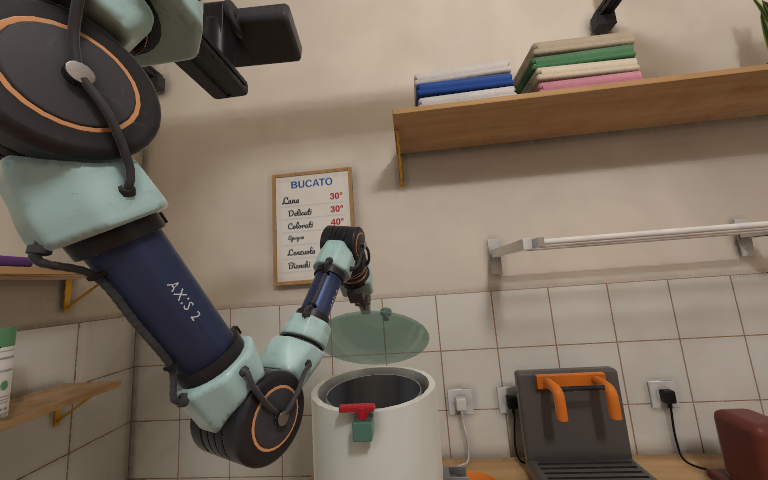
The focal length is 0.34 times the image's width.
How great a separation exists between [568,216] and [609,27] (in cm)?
77.0

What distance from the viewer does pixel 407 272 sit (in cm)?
107.5

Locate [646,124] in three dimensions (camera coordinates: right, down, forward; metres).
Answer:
(0.962, -0.423, 1.033)

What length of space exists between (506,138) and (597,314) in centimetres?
70.8

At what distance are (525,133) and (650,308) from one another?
2.450ft

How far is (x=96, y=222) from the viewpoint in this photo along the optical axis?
212 mm

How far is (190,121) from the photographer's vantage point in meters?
1.251

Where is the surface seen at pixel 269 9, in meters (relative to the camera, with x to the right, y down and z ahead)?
(-0.194, -0.390, 0.477)

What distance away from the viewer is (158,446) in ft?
3.484

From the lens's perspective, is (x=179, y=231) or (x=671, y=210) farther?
(x=179, y=231)

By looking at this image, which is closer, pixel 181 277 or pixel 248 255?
pixel 181 277

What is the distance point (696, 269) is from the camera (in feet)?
3.233

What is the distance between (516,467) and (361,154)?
47.94 inches

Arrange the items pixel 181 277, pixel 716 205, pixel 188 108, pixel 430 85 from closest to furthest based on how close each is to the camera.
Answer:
pixel 181 277
pixel 430 85
pixel 716 205
pixel 188 108

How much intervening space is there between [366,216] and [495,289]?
55.9cm

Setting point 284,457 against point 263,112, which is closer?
point 284,457

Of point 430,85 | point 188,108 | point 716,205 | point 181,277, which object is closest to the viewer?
point 181,277

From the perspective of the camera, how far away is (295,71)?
1.237 metres

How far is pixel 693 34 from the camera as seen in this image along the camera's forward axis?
1098 millimetres

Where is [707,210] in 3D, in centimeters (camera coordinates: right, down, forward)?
(115.7, -10.5, 100.8)

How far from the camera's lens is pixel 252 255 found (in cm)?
114.0

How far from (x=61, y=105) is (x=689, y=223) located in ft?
5.070

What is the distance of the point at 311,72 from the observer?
1229 mm
